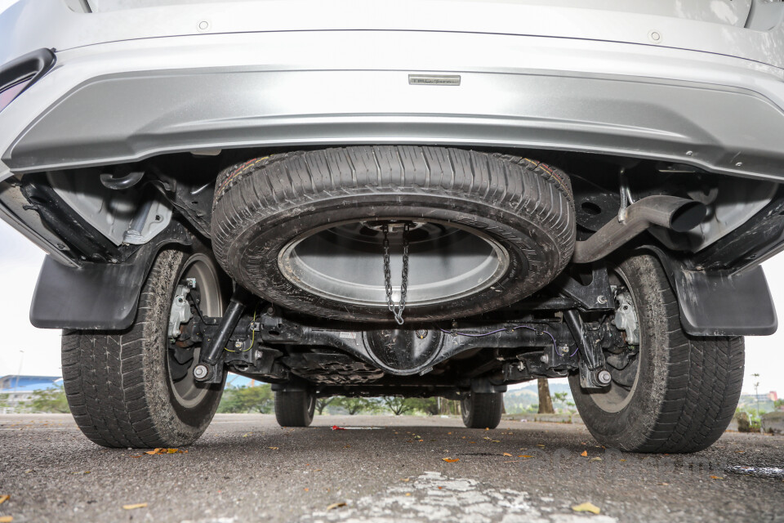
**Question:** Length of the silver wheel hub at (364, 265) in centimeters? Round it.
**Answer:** 56

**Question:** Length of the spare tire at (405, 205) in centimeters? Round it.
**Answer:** 66

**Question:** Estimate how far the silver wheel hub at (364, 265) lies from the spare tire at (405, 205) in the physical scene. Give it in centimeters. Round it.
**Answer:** 47

